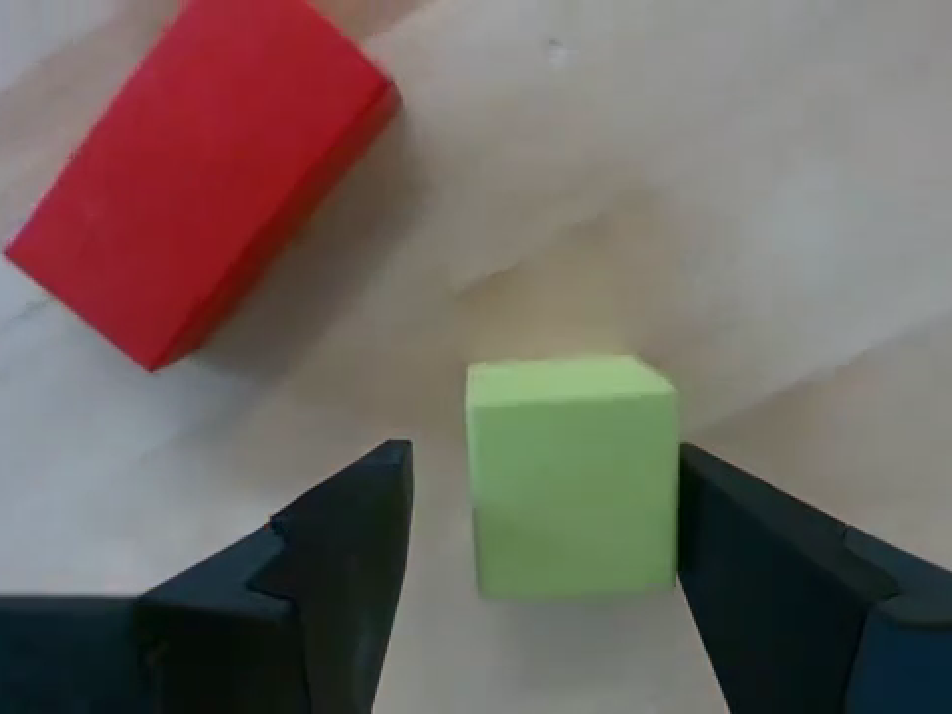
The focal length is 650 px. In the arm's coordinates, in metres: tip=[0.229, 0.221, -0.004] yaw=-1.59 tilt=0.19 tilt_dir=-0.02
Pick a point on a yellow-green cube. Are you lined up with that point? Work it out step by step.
Yellow-green cube: pixel (570, 473)
Spot straight below the gripper: (549, 475)
Error right in the image ≈ 0.001 m
Error up in the image ≈ 0.008 m
Image right, in the arm's axes = (cos(yaw), sin(yaw)) = (cos(-1.59), sin(-1.59)) = (-0.019, -1.000)
Image up, in the arm's axes = (-sin(yaw), cos(yaw)) = (1.000, -0.019)
Move = error right * image right + error up * image up = 0.001 * (-0.019, -1.000) + 0.008 * (1.000, -0.019) = (0.008, -0.001) m
New position = tip + move = (0.229, 0.221) + (0.008, -0.001) = (0.237, 0.220) m
Length of the move = sqrt(0.008^2 + (-0.001)^2) = 0.008 m
Lined up (within 0.02 m)? 0.008 < 0.02, so yes
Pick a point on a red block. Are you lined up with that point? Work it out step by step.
Red block: pixel (201, 179)
Spot straight below the gripper: (549, 475)
Error right in the image ≈ -0.050 m
Error up in the image ≈ 0.048 m
Image right, in the arm's axes = (cos(yaw), sin(yaw)) = (cos(-1.59), sin(-1.59)) = (-0.019, -1.000)
Image up, in the arm's axes = (-sin(yaw), cos(yaw)) = (1.000, -0.019)
Move = error right * image right + error up * image up = -0.050 * (-0.019, -1.000) + 0.048 * (1.000, -0.019) = (0.049, 0.049) m
New position = tip + move = (0.229, 0.221) + (0.049, 0.049) = (0.278, 0.270) m
Length of the move = sqrt(0.049^2 + 0.049^2) = 0.069 m
Lined up (within 0.02 m)? 0.069 >= 0.02, so no
